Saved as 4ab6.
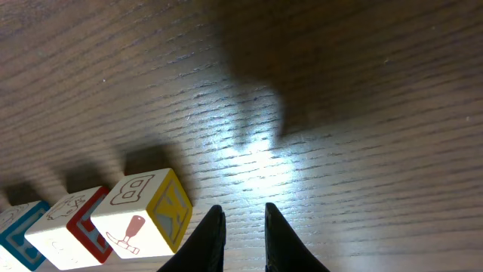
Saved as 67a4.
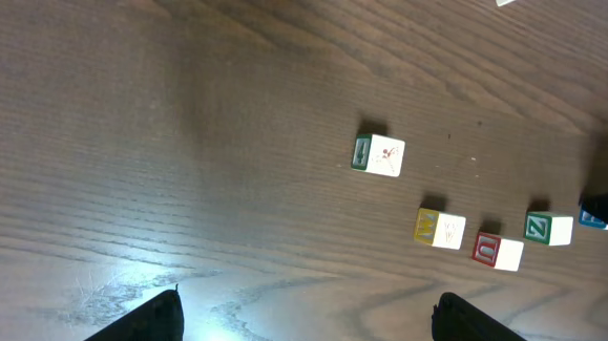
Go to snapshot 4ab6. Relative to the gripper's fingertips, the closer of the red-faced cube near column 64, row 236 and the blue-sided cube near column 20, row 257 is the red-faced cube.
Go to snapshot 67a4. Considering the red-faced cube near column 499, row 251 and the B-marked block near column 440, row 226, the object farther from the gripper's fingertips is the red-faced cube.
